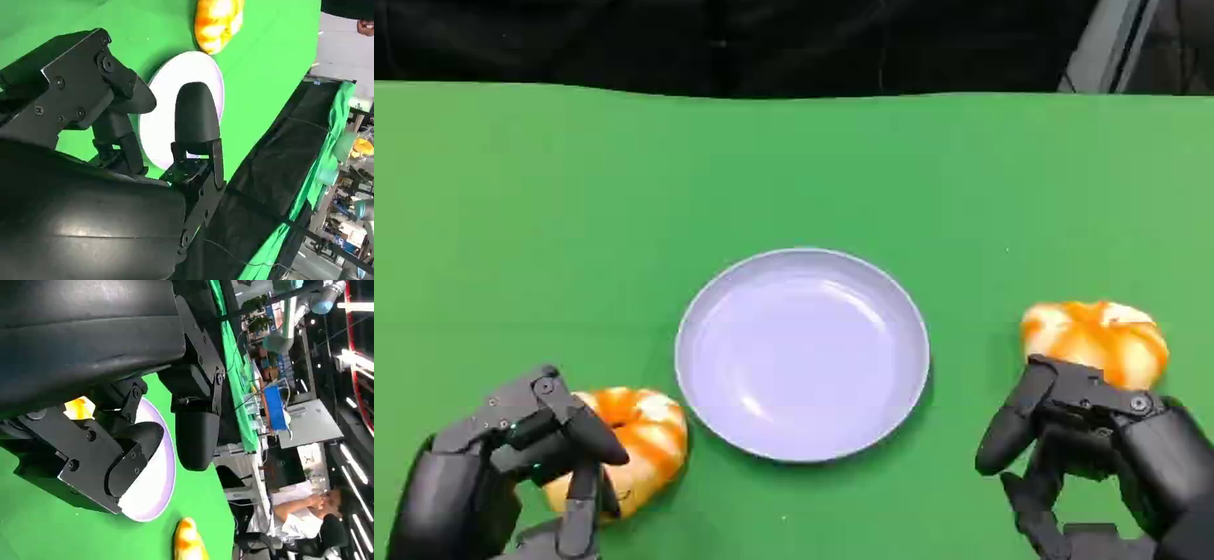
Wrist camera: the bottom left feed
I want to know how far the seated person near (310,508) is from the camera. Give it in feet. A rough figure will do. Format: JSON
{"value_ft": 5}
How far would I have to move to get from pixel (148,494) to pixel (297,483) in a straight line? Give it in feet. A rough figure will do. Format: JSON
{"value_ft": 5}
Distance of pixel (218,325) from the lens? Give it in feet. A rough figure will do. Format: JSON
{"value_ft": 3}
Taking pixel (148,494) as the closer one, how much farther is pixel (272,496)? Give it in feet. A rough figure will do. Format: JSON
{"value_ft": 4}
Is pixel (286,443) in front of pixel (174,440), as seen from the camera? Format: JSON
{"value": false}
